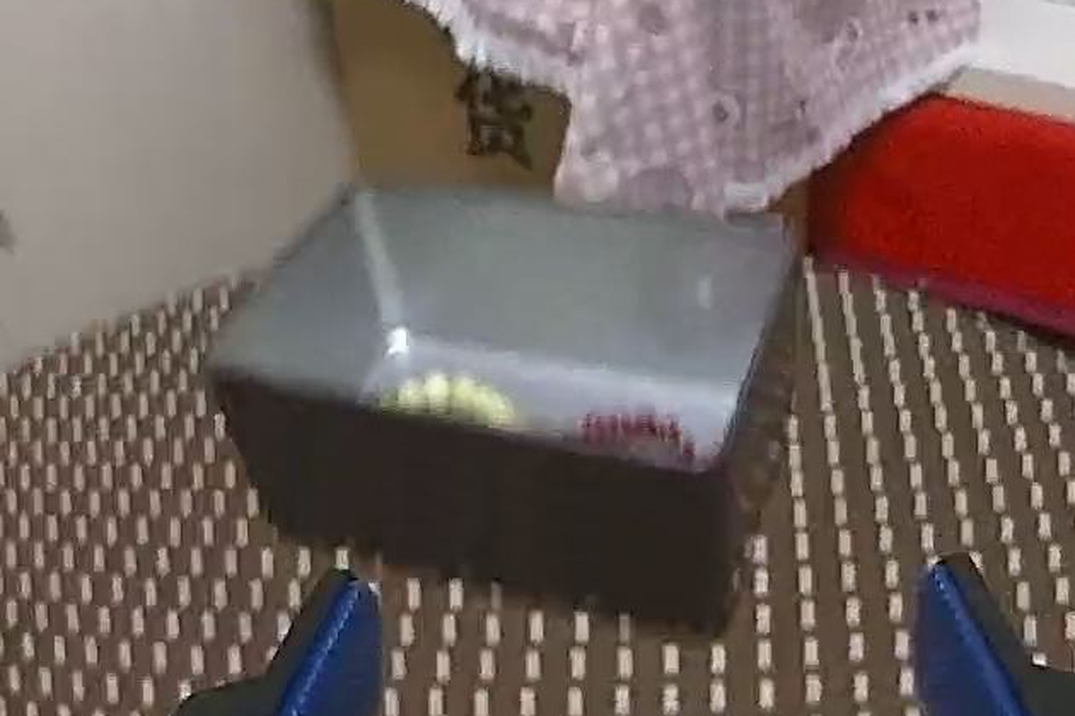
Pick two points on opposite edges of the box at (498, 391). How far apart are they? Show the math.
Actual size ~ 11.3 cm
Edges: (458, 573), (542, 200)
Size in the image = sqrt((542 - 458)**2 + (573 - 200)**2) = 382 px
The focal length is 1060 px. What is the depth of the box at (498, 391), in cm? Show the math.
Depth = focal length * actual size / size in the image = 1060 * 11.3 / 382 = 31.4 cm
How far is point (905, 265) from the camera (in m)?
1.405
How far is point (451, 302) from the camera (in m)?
0.350
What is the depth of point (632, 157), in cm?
88.2
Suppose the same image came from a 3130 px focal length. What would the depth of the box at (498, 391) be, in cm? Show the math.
Depth = focal length * actual size / size in the image = 3130 * 11.3 / 382 = 92.6 cm
